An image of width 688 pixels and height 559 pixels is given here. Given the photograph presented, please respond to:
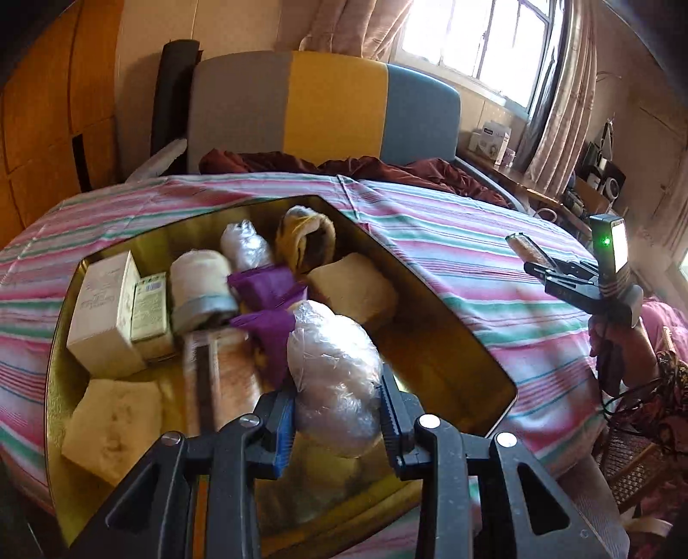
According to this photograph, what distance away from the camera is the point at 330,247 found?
9.10 inches

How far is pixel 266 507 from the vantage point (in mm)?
114

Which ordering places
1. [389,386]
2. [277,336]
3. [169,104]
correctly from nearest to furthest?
[389,386] < [277,336] < [169,104]

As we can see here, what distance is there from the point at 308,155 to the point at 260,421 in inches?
39.44

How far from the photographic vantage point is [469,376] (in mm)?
162

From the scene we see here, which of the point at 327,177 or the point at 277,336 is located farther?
the point at 327,177

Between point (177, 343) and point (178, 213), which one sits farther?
point (178, 213)

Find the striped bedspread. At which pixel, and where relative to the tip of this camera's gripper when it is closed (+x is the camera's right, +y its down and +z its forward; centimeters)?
[473, 258], offset (19.6, -9.5, 21.3)

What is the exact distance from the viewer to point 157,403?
4.95 inches

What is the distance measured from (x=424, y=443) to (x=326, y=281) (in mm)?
150

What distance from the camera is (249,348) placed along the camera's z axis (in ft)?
0.541

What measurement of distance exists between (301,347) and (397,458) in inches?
2.14

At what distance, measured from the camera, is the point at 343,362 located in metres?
0.097

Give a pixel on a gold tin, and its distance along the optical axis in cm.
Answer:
[452, 344], 17.2 cm

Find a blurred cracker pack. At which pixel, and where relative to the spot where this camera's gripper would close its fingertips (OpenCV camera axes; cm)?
[224, 370], offset (-7.0, 0.9, 1.8)

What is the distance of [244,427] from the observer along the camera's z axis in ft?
0.232

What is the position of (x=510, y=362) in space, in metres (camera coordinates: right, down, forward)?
(0.164, 0.059, 0.207)

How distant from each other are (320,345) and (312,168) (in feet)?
1.699

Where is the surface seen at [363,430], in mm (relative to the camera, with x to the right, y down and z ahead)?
(9, 48, 88)

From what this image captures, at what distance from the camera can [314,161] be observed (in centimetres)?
90.4
